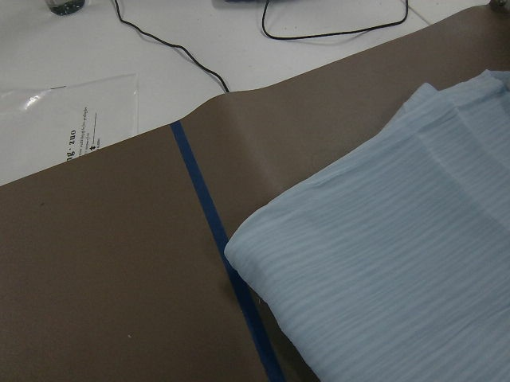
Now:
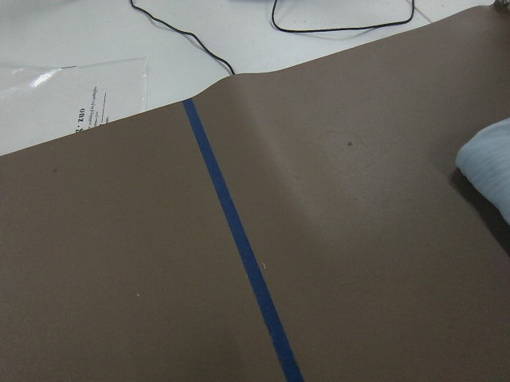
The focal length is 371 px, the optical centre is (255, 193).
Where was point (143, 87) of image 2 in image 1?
[133, 105]
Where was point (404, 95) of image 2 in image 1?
[399, 107]
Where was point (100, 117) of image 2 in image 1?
[91, 138]
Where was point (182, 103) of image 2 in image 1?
[170, 127]
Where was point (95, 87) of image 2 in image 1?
[85, 108]
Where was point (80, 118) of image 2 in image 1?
[72, 141]
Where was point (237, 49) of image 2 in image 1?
[228, 60]
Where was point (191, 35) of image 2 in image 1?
[180, 48]
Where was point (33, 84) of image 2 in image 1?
[22, 108]
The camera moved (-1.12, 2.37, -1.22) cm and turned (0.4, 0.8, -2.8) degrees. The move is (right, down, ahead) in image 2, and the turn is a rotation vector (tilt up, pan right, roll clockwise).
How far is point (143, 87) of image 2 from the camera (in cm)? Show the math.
Same point in image 1: (133, 105)
Lens distortion: small
Without the rotation = (133, 105) rotated by (-0.4, -0.8, 2.8) degrees = (132, 101)
Shift in y = 101 − 87 = 14 px
Pixels from centre = 101 − 193 = -92 px
Depth = (focal length × move down − pixels from centre × move ahead) / shift = (371 × 2.37 − (-92) × (-1.22)) / 14 = (879.27 − 112.24) / 14 = 767.03 / 14 = 54.8 cm
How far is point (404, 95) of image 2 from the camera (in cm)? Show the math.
Same point in image 1: (399, 107)
Lens distortion: small
Without the rotation = (399, 107) rotated by (-0.4, -0.8, 2.8) degrees = (397, 117)
Shift in y = 117 − 95 = 22 px
Pixels from centre = 117 − 193 = -76 px
Depth = (focal length × move down − pixels from centre × move ahead) / shift = (371 × 2.37 − (-76) × (-1.22)) / 22 = (879.27 − 92.72) / 22 = 786.55 / 22 = 35.8 cm
